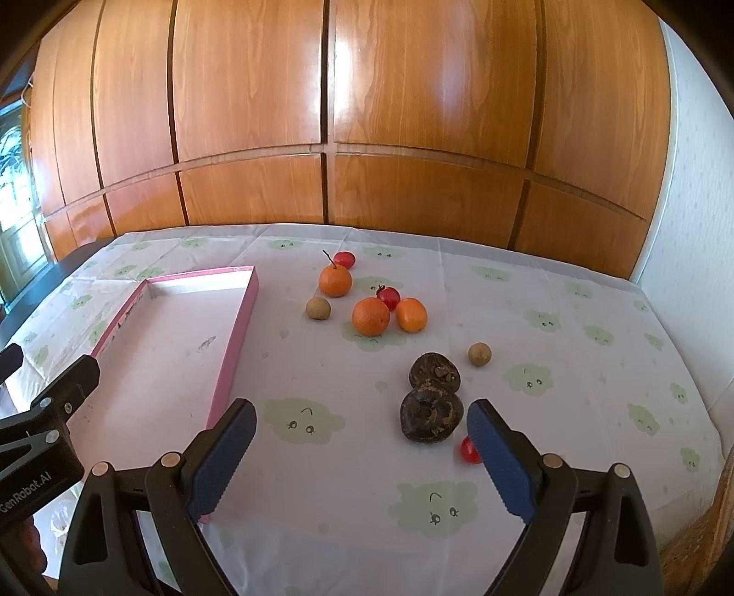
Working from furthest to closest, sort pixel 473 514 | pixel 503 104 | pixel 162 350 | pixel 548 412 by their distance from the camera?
pixel 503 104, pixel 162 350, pixel 548 412, pixel 473 514

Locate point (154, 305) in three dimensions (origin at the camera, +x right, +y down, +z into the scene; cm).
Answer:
(-29.0, -2.1, 31.7)

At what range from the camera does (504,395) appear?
238mm

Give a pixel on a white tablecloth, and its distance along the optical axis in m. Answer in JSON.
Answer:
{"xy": [574, 413], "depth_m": 0.215}

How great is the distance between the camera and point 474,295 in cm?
36.4

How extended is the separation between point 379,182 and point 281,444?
0.46 m

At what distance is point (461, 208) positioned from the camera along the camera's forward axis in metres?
0.48

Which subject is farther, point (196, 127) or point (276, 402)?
point (196, 127)

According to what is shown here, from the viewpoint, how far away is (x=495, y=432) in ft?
0.27

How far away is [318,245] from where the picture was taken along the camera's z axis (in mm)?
452

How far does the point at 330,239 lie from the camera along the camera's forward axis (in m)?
0.47

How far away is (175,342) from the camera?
10.45 inches

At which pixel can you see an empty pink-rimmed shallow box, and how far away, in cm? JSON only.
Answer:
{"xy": [239, 330], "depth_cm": 26.7}

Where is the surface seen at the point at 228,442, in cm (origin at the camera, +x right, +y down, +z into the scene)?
(-4.5, 4.2, 8.2)

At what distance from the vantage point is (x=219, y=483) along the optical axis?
0.07 m

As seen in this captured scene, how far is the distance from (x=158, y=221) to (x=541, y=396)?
88.2 centimetres

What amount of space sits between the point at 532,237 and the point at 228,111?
67.3cm

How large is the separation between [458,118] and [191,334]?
0.52m

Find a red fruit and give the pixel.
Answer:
(469, 450)

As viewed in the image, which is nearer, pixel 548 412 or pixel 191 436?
pixel 191 436
